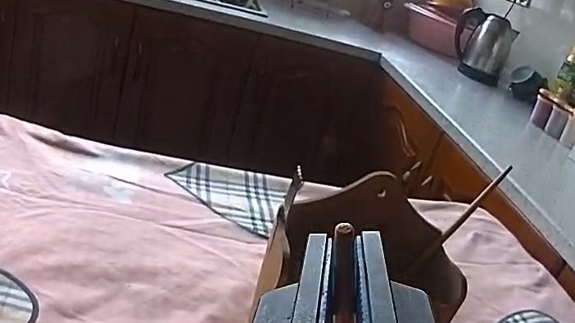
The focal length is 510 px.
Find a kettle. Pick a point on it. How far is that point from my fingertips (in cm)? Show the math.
Where the fingertips would meet: pixel (336, 250), depth ≈ 13.1 cm
Kettle: pixel (482, 56), depth ≈ 159.6 cm
Forward = object depth - fingertip depth = 159.6 - 13.1 = 146.5 cm
Right of the fingertips ≈ 47.4 cm
Down from the fingertips ≈ -23.7 cm
Straight-line distance = sqrt(forward^2 + right^2 + down^2) = sqrt(146.5^2 + 47.4^2 + (-23.7)^2) = 155.8 cm
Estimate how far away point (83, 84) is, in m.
1.297
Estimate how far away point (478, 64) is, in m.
1.603
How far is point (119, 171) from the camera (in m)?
0.575
